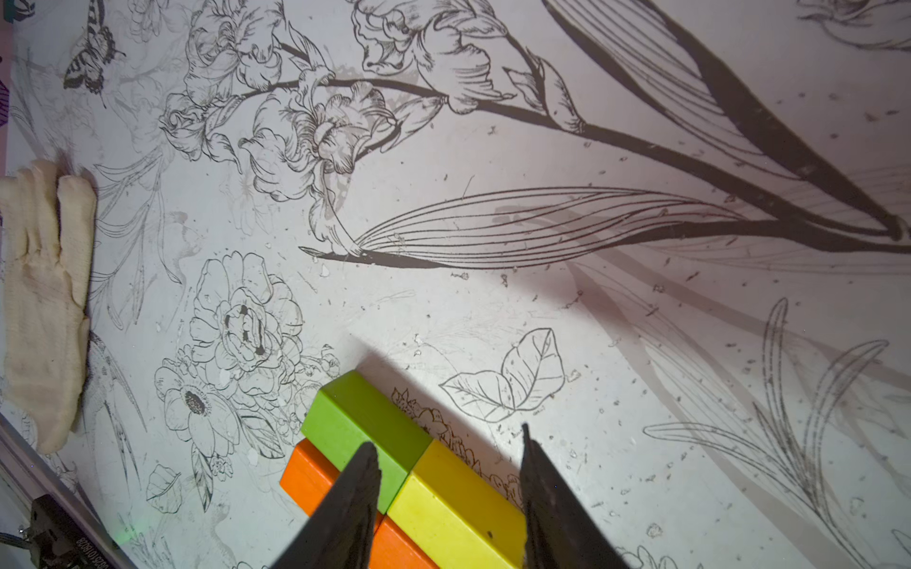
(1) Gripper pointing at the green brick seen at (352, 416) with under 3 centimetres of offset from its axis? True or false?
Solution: false
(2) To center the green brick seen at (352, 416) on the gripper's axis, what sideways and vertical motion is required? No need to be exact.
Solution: 5 centimetres left, 4 centimetres down.
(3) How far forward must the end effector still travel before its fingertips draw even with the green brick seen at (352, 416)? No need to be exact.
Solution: 5 centimetres forward.
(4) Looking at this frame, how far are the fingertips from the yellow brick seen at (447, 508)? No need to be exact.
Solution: Approximately 7 centimetres.
